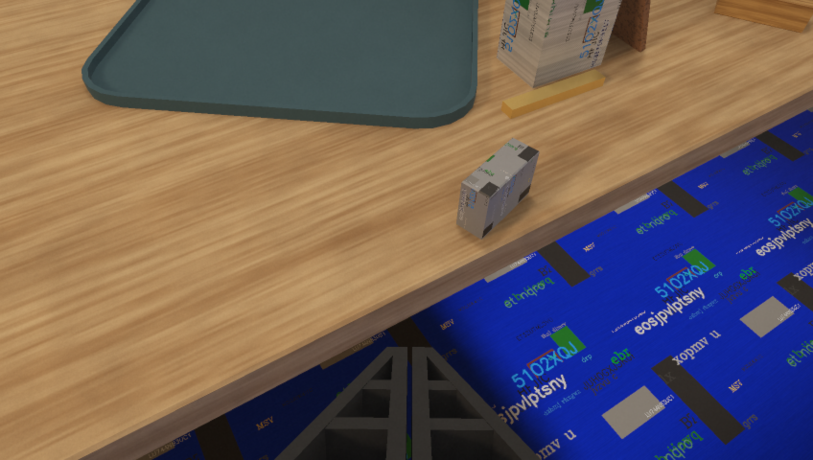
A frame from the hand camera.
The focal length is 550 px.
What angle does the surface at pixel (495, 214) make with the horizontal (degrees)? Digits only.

90

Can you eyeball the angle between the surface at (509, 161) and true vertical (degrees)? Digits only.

90

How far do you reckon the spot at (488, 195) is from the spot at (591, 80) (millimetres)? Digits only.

185

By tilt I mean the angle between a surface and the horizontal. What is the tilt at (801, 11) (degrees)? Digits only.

90

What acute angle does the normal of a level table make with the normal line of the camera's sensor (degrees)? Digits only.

41

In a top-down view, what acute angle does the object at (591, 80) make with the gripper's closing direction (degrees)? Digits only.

30

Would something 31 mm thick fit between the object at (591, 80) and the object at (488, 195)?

yes

